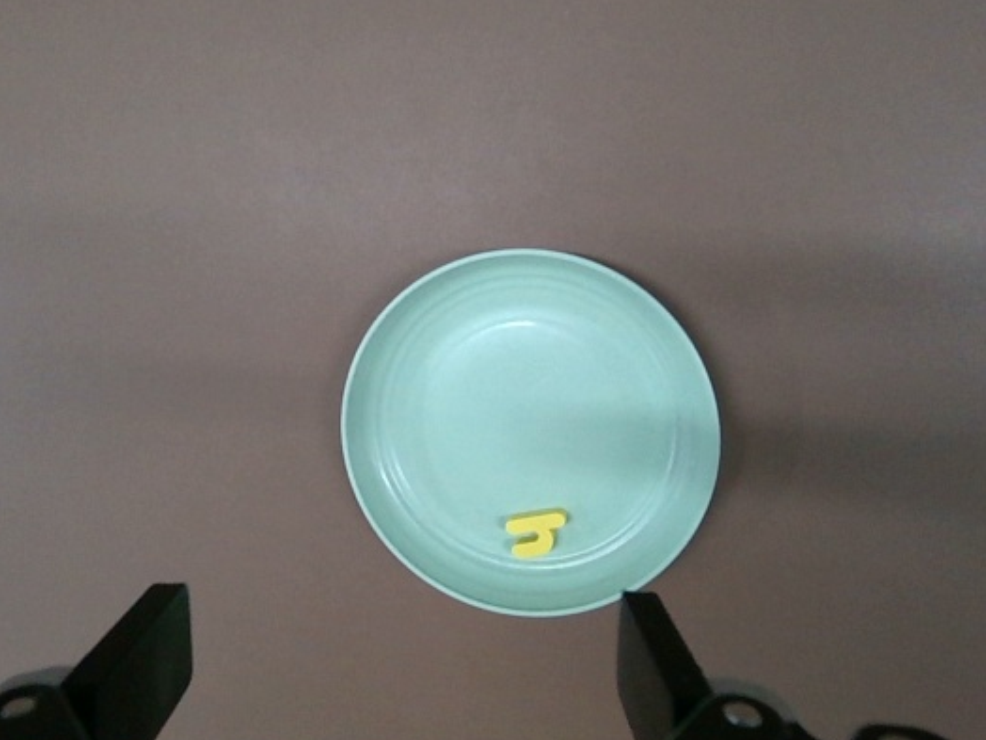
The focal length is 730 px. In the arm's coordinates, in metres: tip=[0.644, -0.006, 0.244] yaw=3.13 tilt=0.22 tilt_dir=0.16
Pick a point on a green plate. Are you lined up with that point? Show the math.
Green plate: at (524, 388)
Where the gripper would land: (531, 407)
Gap right in the picture ≈ -0.004 m
Gap up in the picture ≈ 0.010 m
Picture right, in the arm's axes = (cos(yaw), sin(yaw)) = (cos(3.13), sin(3.13)) = (-1.000, 0.012)
Picture up, in the arm's axes = (-sin(yaw), cos(yaw)) = (-0.012, -1.000)
Move = gap right × picture right + gap up × picture up = -0.004 × (-1.000, 0.012) + 0.010 × (-0.012, -1.000) = (0.004, -0.010) m
Goal = tip + move = (0.644, -0.006) + (0.004, -0.010) = (0.648, -0.016) m
Length of the move = √(0.004² + (-0.010)²) = 0.011 m
Lined up (within 0.02 m)? 0.011 < 0.02, so yes
